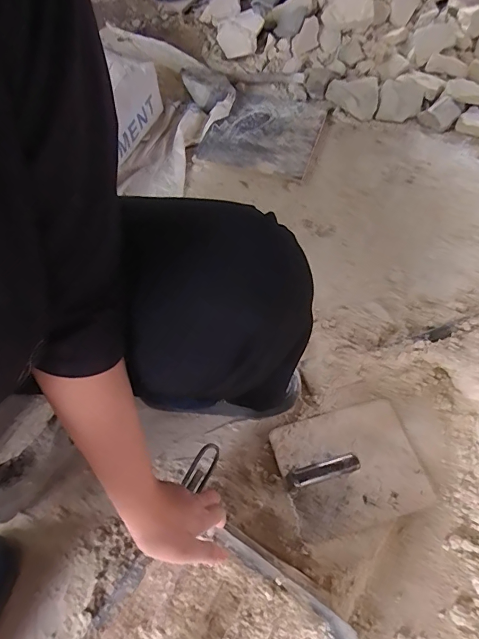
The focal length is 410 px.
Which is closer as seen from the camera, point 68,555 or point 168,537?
point 168,537

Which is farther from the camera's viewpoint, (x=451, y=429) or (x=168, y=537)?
(x=451, y=429)

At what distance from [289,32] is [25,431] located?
1.014m

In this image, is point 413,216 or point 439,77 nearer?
point 413,216

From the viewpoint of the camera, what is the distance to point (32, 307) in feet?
0.810

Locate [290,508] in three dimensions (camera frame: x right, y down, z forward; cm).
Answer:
(7.3, 26.8, 58.4)

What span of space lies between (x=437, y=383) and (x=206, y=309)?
498 millimetres

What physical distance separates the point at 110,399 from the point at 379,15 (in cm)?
109.8

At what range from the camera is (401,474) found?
0.614 meters

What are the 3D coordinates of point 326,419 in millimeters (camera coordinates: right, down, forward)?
(137, 157, 649)

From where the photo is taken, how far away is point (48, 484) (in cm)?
62.7

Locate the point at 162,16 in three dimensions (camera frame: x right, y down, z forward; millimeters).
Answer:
(-209, -823, 1121)

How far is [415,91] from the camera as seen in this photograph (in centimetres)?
92.6

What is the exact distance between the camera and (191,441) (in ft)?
2.128

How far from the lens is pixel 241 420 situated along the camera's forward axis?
0.653 meters

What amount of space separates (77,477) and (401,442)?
0.501 meters

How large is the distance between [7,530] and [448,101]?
1.161 m

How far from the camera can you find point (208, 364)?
0.342 metres

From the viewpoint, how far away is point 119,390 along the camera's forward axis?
0.349 m

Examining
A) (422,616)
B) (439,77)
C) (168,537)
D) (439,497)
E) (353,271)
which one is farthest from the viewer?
(439,77)

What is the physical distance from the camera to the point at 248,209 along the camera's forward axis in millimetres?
334

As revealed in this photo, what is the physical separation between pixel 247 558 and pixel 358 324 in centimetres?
41.3

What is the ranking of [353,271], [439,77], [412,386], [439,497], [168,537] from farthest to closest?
[439,77]
[353,271]
[412,386]
[439,497]
[168,537]
